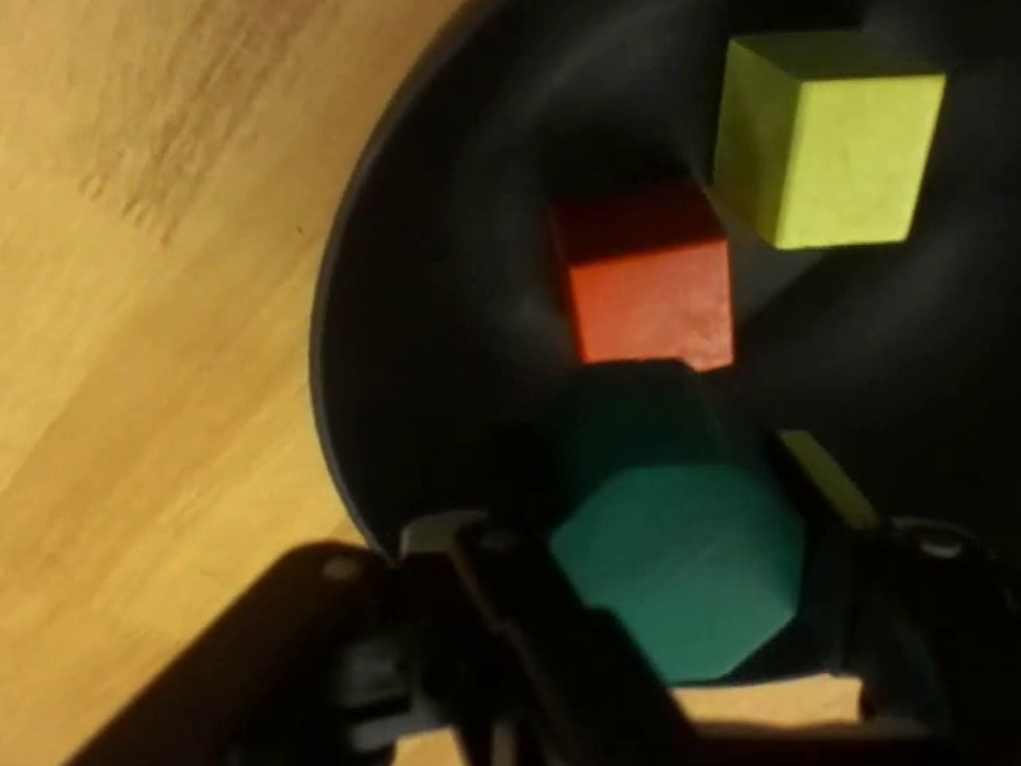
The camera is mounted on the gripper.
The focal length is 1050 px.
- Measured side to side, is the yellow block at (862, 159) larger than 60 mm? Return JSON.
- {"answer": false}
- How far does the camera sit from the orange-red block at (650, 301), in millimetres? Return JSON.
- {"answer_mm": 211}
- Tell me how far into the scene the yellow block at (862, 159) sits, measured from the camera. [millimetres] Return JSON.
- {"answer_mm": 198}
